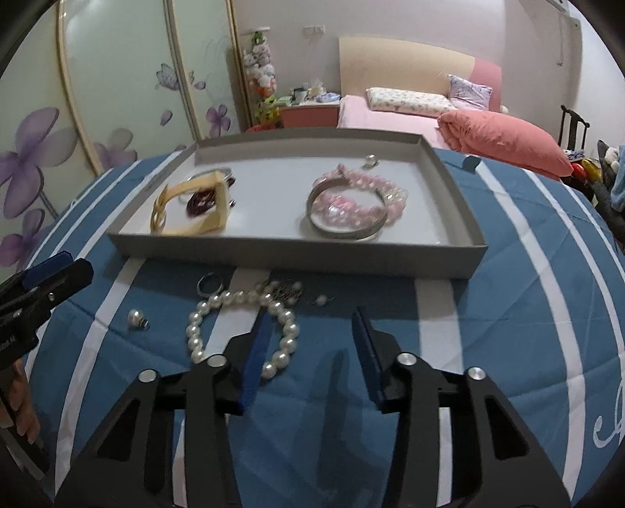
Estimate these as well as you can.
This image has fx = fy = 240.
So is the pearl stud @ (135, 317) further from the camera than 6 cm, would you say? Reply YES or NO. YES.
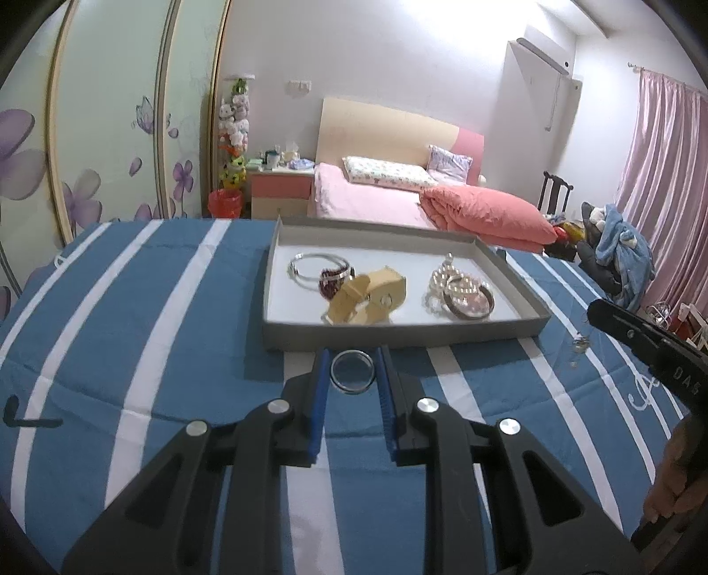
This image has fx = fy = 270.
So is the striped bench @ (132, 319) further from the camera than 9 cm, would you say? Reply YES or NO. YES.
